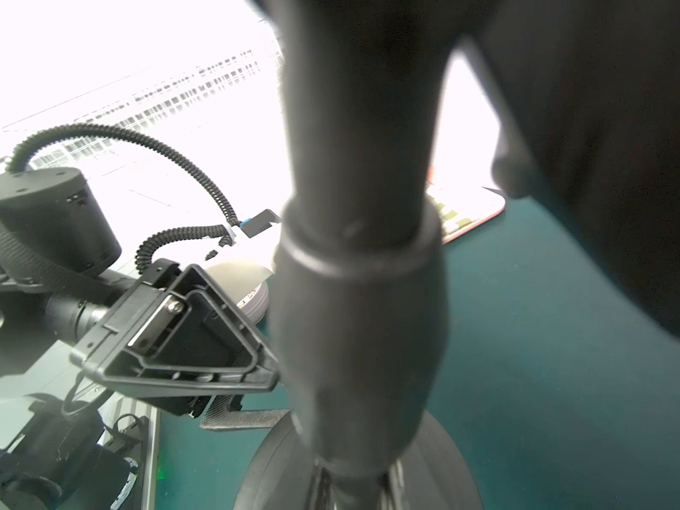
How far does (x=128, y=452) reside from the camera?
1.381ft

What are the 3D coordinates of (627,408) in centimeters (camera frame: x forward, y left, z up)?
(25.2, -26.0, -12.9)

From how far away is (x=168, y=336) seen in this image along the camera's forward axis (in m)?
0.151

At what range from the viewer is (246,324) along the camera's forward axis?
0.162 metres

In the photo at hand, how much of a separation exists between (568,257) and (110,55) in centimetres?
79.3

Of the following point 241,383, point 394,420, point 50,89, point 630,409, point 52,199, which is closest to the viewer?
point 394,420

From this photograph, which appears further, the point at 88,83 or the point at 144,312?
the point at 88,83

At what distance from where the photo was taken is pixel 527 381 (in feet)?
0.987

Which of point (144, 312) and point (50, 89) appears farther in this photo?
point (50, 89)

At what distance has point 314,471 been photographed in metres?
0.068

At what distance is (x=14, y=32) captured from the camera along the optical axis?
446 millimetres

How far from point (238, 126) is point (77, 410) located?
0.505m

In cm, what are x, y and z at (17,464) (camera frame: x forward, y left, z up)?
(28.3, 30.5, -18.4)

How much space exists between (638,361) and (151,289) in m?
0.424

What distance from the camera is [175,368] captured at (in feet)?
0.485

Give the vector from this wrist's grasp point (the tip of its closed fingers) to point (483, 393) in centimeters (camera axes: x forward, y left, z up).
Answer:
(21.4, -15.4, -9.2)

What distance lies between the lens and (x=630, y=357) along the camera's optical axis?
0.913 feet

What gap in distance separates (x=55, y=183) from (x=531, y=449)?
1.335 feet

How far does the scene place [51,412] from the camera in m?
0.317

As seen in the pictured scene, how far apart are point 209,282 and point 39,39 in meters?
0.595

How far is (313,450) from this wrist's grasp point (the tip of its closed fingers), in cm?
4.0

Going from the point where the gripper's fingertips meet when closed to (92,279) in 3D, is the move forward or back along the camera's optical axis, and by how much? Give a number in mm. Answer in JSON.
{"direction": "forward", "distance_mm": 91}

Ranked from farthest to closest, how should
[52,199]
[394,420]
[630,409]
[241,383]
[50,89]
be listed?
1. [50,89]
2. [630,409]
3. [52,199]
4. [241,383]
5. [394,420]

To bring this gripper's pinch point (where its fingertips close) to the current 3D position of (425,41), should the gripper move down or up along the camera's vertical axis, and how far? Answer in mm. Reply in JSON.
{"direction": "up", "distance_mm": 73}

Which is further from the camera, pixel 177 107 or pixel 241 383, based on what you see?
pixel 177 107

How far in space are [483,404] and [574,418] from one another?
7.7cm

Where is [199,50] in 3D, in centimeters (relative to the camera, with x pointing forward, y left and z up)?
(54.2, 26.4, 36.0)
